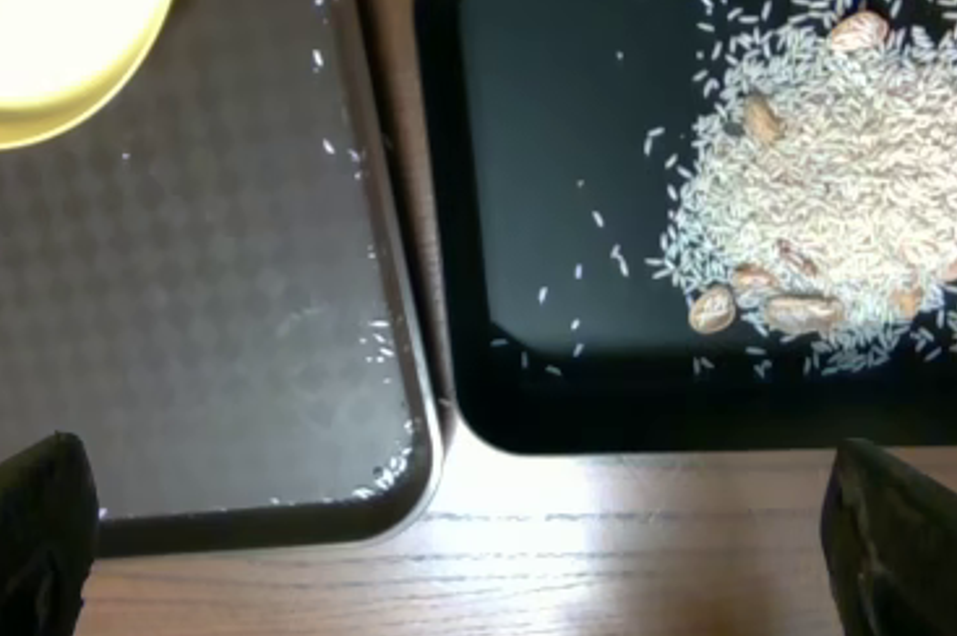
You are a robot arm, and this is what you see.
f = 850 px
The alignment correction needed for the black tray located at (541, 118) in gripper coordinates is 3 cm right and 3 cm down.
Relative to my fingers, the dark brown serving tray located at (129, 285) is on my left.
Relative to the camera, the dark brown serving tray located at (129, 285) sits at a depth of 36 cm.
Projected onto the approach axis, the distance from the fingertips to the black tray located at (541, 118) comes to 23 cm.
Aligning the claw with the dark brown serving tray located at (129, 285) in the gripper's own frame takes 14 cm left and 11 cm down.
